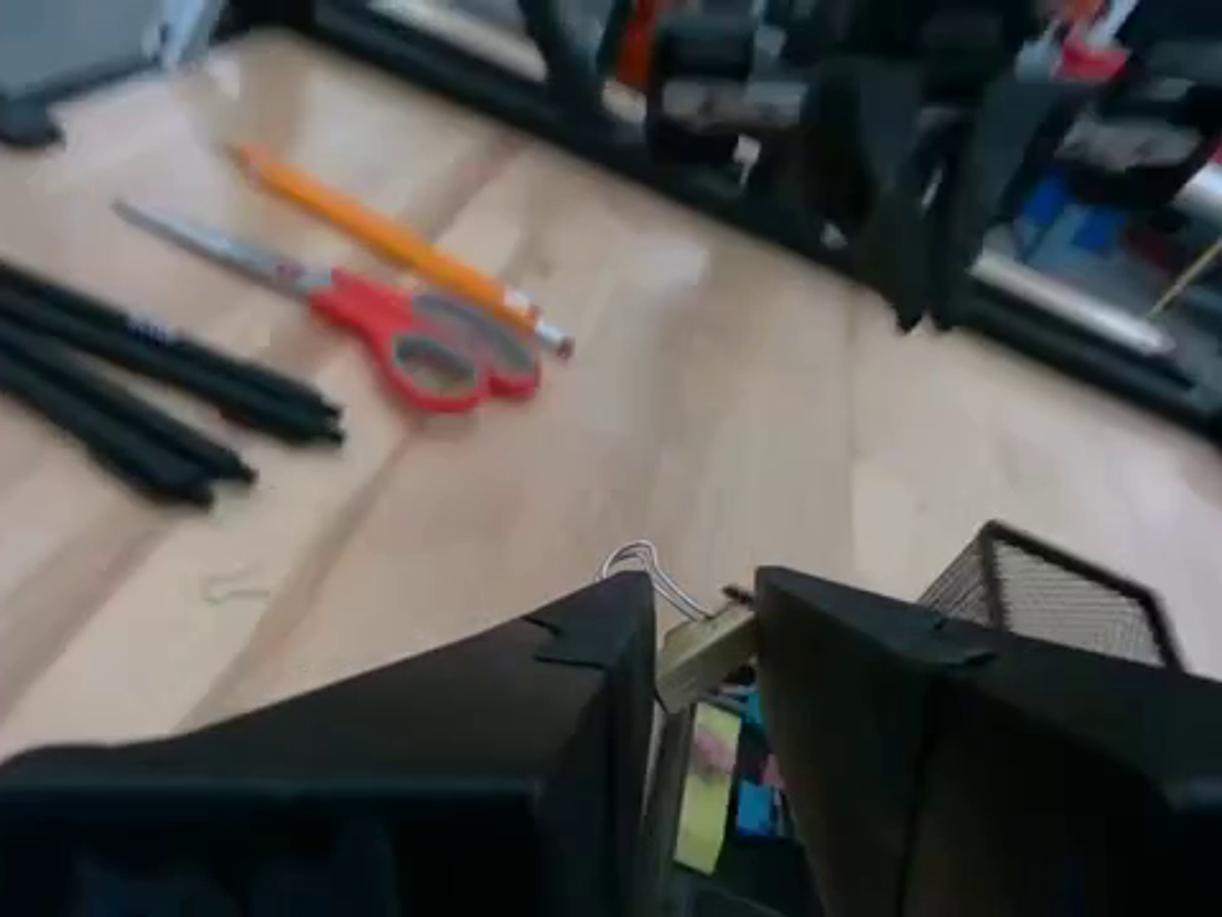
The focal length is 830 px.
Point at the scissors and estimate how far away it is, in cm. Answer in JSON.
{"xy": [454, 357], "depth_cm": 34.4}
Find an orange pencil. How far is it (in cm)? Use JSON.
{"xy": [380, 233], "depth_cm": 39.9}
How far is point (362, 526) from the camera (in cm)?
27.8
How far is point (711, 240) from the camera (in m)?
0.537
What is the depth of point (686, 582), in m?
0.312
